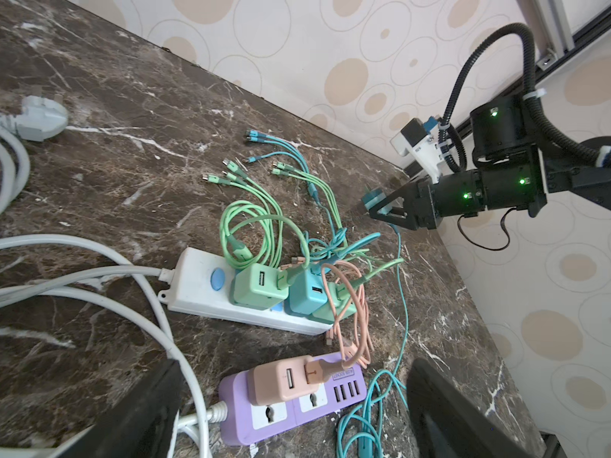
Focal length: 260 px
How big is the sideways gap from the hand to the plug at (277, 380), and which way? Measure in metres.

0.010 meters left.

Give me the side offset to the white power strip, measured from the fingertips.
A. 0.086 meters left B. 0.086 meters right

A

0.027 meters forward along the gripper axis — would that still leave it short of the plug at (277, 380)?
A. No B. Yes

B

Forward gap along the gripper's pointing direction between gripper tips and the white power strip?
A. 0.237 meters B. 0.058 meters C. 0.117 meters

C

